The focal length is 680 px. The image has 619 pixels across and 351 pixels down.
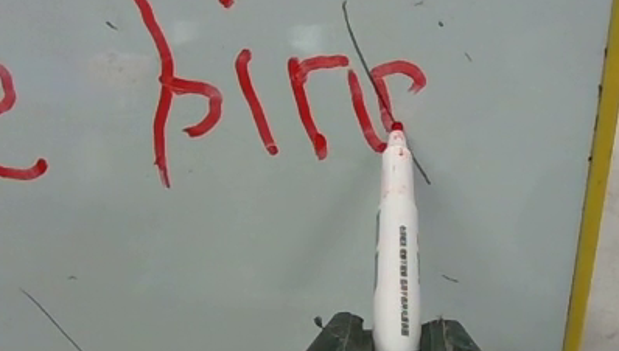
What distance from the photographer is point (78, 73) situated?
7.75 inches

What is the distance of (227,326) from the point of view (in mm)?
232

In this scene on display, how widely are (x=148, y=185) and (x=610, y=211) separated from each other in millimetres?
225

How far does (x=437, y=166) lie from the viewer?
186 millimetres

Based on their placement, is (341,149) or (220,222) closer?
(341,149)

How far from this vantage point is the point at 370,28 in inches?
6.78

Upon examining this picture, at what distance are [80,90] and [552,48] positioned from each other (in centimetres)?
12.7

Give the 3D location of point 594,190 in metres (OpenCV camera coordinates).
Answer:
(0.078, 0.004, 0.176)

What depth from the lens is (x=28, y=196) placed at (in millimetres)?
221

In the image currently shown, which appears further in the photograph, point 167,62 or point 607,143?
point 167,62

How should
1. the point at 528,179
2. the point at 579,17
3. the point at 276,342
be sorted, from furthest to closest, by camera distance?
the point at 276,342
the point at 528,179
the point at 579,17

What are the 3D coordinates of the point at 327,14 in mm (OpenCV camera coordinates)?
(5, -40, 173)

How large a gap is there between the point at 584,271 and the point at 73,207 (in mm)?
156

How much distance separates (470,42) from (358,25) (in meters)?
0.028

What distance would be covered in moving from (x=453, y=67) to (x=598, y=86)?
0.120 feet

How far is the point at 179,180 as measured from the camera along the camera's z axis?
20.7 centimetres

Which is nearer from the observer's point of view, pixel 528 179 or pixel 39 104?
pixel 528 179

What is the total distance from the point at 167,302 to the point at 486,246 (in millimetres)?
108

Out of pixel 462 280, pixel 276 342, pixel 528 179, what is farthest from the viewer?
pixel 276 342

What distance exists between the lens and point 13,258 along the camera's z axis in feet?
0.768

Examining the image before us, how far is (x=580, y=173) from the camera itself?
175mm

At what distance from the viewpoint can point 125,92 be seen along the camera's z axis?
19.7cm

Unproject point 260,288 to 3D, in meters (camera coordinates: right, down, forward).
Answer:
(-0.015, 0.037, 0.221)
